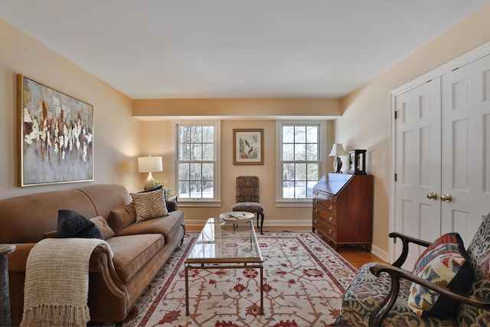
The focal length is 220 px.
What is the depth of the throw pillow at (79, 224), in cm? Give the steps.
Edges: (56, 232), (101, 234)
Real size ≈ 35.8 cm
Apparent size = √((101 − 56)² + (234 − 232)²) = 45 px
Distance from the camera = focal length × real size / apparent size = 220 × 35.8 / 45 = 175.0 cm
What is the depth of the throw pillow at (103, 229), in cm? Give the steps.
Edges: (95, 216), (110, 238)
Real size ≈ 27.1 cm
Apparent size = √((110 − 95)² + (238 − 216)²) = 27 px
Distance from the camera = focal length × real size / apparent size = 220 × 27.1 / 27 = 220.8 cm
